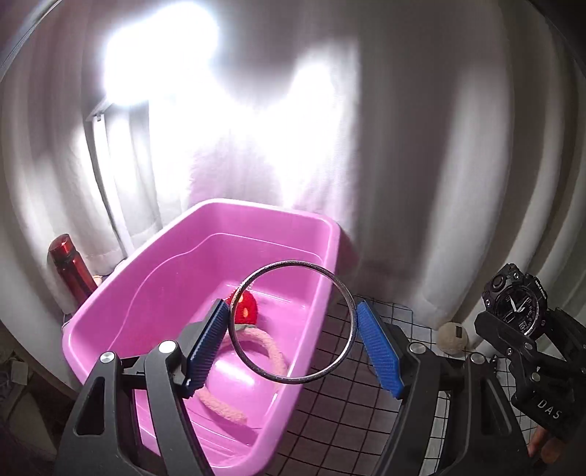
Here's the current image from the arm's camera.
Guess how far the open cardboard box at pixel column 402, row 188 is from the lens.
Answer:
I can't spot any open cardboard box.
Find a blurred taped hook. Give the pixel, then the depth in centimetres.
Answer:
I don't see any blurred taped hook in this image.
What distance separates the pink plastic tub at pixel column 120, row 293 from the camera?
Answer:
22.1 centimeters.
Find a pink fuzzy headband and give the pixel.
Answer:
column 272, row 348
